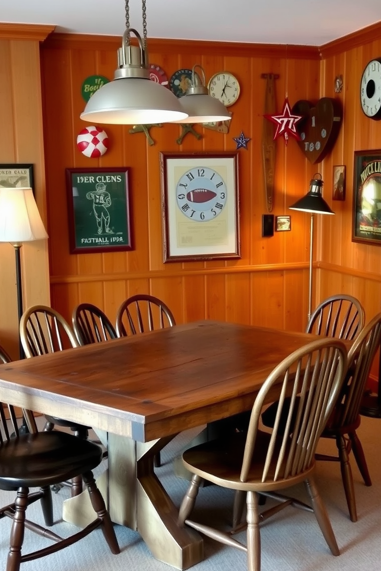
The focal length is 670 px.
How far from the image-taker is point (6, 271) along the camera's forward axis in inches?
166

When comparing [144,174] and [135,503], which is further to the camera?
[144,174]

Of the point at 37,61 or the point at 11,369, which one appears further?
the point at 37,61

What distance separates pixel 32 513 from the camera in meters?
3.02

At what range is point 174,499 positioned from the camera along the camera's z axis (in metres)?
3.13

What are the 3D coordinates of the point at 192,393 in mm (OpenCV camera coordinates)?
(6, 385, 2377)

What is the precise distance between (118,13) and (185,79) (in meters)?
0.86

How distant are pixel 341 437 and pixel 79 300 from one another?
2265 mm

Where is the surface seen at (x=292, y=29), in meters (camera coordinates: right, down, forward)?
(0.65, -1.65, 4.31)

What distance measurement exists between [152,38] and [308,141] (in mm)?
1328

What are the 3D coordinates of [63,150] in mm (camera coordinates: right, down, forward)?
(-841, -897, 4455)

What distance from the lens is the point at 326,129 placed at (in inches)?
184

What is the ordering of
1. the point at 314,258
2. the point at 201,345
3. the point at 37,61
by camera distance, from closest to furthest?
1. the point at 201,345
2. the point at 37,61
3. the point at 314,258

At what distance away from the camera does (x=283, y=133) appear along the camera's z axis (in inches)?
190

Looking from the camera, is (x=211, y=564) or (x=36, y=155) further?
(x=36, y=155)

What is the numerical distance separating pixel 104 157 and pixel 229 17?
3.98ft

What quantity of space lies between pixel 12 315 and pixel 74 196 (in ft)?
2.94

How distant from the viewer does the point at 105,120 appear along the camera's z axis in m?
2.78

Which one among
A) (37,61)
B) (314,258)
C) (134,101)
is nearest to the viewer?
(134,101)

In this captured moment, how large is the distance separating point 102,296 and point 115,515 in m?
2.07

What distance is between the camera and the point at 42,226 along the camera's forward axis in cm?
394

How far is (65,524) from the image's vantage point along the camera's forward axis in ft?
9.51

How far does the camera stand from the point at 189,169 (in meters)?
4.71
